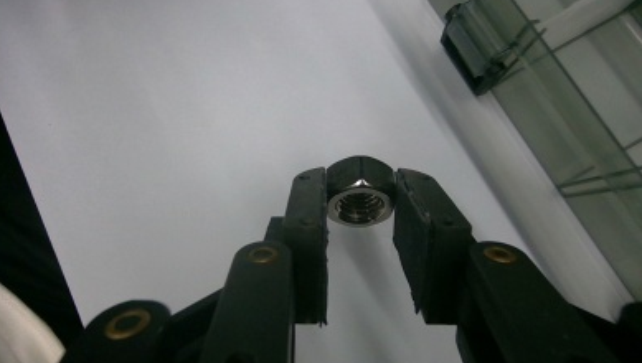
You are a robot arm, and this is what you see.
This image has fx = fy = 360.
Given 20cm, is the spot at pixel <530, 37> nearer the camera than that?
Yes.
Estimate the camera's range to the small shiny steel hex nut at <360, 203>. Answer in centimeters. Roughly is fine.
10
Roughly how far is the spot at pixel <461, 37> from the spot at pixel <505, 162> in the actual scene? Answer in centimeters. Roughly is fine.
5
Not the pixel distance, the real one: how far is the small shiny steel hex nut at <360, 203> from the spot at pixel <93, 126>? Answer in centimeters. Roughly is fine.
12
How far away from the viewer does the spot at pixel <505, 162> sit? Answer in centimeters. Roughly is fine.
13
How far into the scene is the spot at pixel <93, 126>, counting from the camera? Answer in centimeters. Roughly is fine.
15
